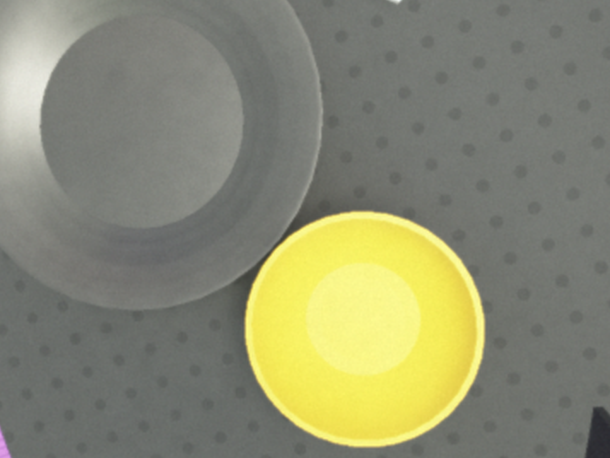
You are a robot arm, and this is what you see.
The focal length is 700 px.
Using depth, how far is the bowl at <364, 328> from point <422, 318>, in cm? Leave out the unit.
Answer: 3.2
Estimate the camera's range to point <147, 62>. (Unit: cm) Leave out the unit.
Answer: 39.9
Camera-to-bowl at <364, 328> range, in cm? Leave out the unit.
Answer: 39.2
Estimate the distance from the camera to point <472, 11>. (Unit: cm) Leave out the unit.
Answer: 38.6
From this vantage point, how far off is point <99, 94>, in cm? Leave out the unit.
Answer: 40.2
